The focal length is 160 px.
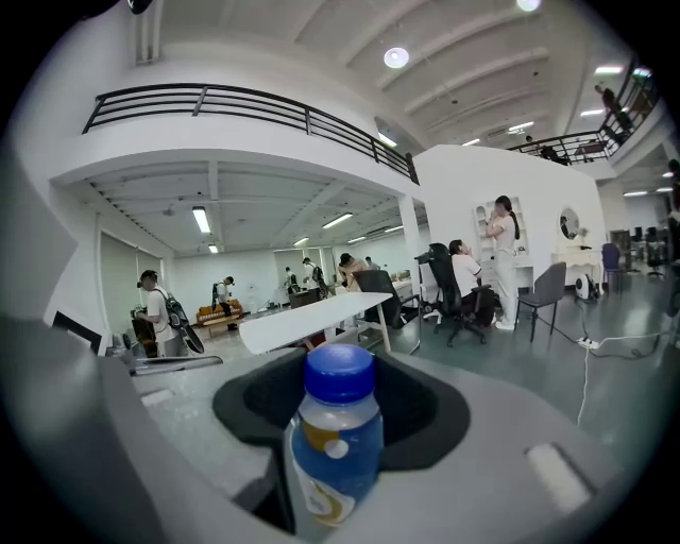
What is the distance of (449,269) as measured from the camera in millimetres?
1469

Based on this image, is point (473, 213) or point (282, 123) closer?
point (282, 123)

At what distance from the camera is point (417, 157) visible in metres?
3.69

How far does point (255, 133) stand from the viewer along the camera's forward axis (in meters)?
1.33

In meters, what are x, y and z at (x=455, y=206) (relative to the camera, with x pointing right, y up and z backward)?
(2.645, 1.450, -3.111)

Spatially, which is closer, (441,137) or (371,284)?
(371,284)

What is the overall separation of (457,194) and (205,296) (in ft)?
26.98

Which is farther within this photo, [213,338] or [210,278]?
[210,278]

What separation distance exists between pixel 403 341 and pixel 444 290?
831 mm

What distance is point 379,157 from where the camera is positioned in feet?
10.47

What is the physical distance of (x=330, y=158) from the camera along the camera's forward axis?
6.518 ft

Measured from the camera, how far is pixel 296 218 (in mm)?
4126

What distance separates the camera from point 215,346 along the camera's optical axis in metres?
3.00

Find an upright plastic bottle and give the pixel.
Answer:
(334, 452)

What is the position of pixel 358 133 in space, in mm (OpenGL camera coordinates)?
(376, 2855, -2765)

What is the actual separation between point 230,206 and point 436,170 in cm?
482.1

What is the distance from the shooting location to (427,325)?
2.19m

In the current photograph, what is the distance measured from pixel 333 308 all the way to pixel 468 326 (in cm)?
168.3
